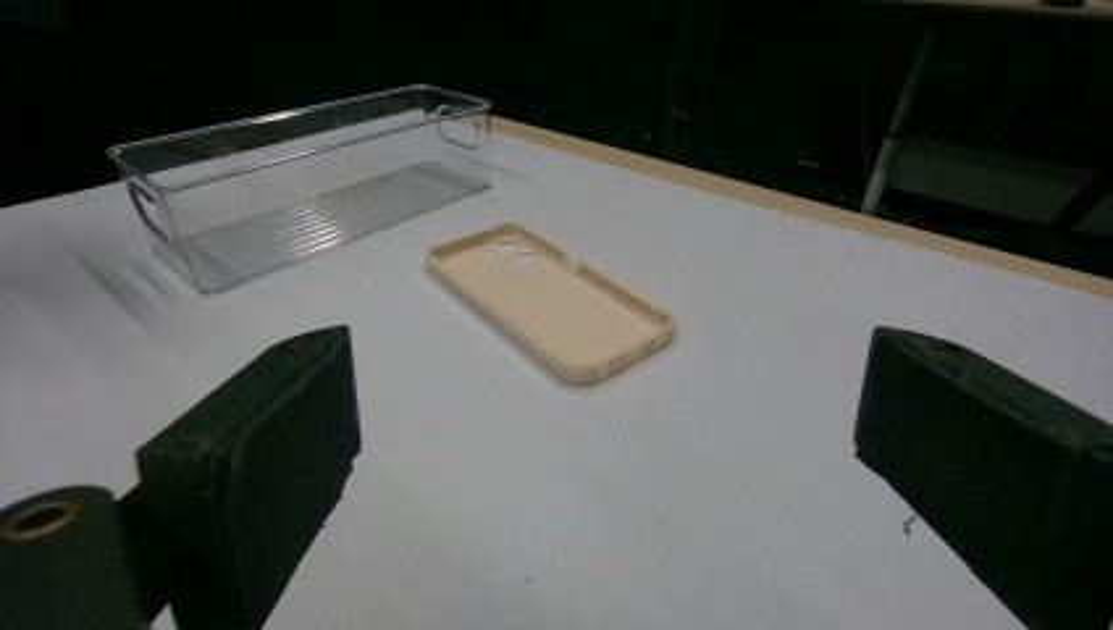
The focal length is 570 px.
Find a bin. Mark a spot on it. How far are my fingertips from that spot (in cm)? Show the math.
Where the fingertips would meet: pixel (600, 347), depth ~ 11.2 cm
Bin: pixel (295, 179), depth ~ 38.1 cm
Forward = object depth - fingertip depth = 38.1 - 11.2 = 26.9 cm
Right of the fingertips ~ -18.3 cm
Down from the fingertips ~ -9.7 cm
Total distance = sqrt(forward**2 + right**2 + down**2) = sqrt(26.9**2 + (-18.3)**2 + (-9.7)**2) = 33.9 cm
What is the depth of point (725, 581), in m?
0.207
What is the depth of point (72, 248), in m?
0.405
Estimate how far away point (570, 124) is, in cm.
175.1
